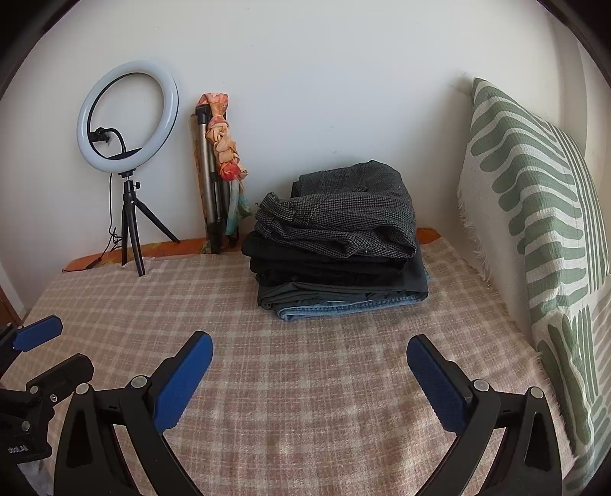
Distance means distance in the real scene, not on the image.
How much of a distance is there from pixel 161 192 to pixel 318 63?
1.407ft

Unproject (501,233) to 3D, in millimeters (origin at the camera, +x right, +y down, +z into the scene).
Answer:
(352, -56, 324)

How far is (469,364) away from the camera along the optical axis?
0.22 meters

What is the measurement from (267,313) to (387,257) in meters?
0.17

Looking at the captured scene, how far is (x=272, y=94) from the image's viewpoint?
0.36 metres

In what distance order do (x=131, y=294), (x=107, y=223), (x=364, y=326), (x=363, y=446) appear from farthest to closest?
1. (x=107, y=223)
2. (x=131, y=294)
3. (x=364, y=326)
4. (x=363, y=446)

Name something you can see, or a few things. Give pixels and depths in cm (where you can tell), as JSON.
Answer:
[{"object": "scarf", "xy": [223, 141], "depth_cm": 34.7}, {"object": "small tripod", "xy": [129, 198], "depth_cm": 36.0}, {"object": "green-patterned pillow", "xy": [535, 214]}, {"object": "pink checked blanket", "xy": [306, 382], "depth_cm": 23.2}]

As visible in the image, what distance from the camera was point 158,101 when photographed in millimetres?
324

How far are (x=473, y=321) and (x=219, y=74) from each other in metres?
0.60

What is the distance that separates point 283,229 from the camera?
272 mm

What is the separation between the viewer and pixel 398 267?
276 millimetres

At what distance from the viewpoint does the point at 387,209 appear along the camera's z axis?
0.26 m

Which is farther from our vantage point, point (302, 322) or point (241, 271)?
point (241, 271)

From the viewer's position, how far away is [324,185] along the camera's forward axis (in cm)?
39.2

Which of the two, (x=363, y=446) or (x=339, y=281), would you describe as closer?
(x=363, y=446)

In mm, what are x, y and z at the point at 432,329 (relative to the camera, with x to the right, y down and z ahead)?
(163, 85, 274)

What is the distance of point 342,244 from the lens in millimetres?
259

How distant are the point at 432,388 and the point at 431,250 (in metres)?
0.41
